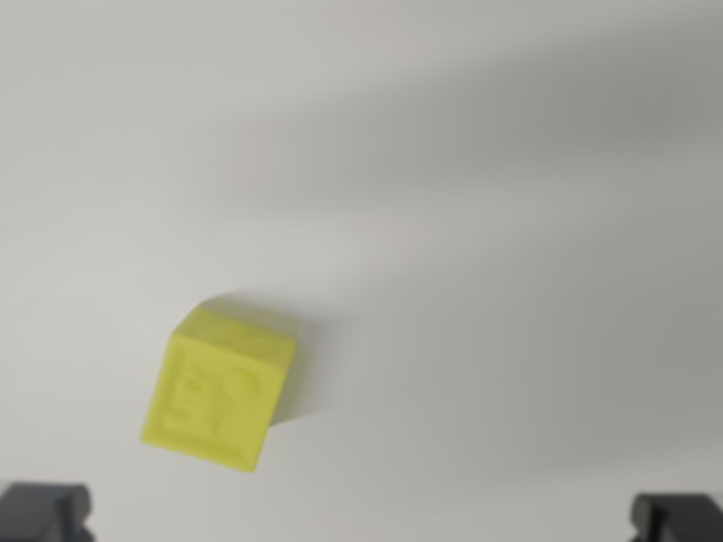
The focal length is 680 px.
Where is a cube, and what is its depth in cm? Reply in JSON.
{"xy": [225, 367], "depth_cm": 30.7}
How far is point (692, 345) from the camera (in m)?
0.36
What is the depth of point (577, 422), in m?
0.37
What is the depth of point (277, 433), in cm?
36.6
